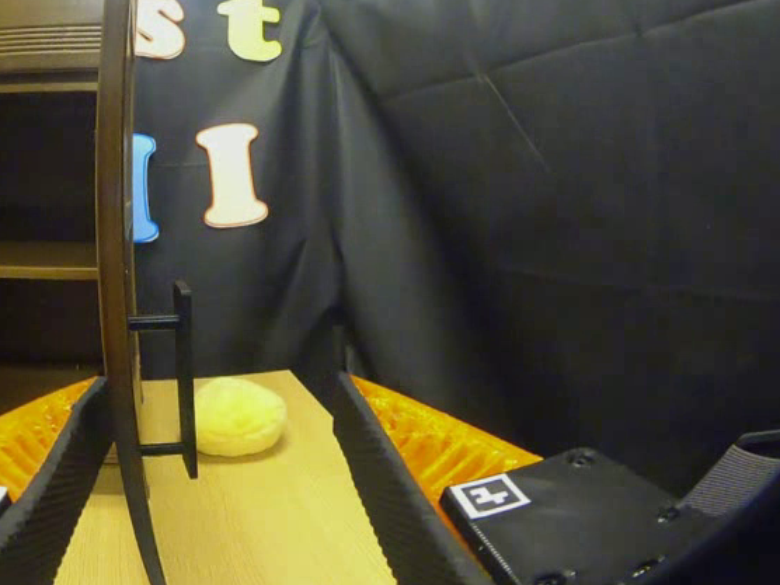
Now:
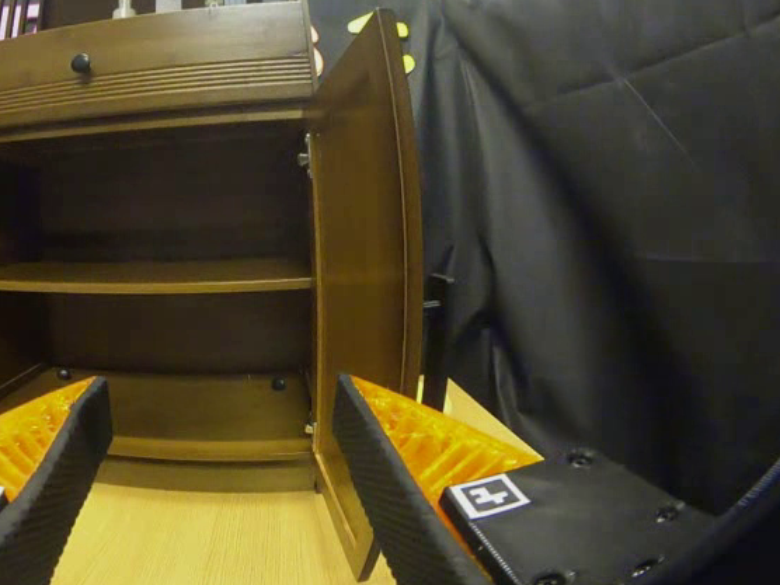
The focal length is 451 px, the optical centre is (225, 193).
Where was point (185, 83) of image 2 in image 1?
out of view
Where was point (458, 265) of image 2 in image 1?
[309, 260]
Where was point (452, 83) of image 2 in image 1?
[318, 73]
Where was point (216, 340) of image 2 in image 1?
[38, 328]
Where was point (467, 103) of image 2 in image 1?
[331, 93]
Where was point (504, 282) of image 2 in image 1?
[354, 279]
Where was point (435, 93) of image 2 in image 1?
[299, 82]
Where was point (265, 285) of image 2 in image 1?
[47, 272]
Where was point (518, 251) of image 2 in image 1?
[368, 248]
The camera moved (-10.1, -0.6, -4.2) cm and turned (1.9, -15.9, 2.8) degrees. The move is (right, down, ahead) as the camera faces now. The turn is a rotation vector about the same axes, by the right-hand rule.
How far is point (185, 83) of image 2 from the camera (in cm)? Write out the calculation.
In image 1: out of view, so can't triangulate
Estimated depth ≈ 52.8 cm
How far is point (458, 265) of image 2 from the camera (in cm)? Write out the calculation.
In image 1: (309, 260)
Lens distortion: too large to triangulate
Estimated depth ≈ 118.0 cm
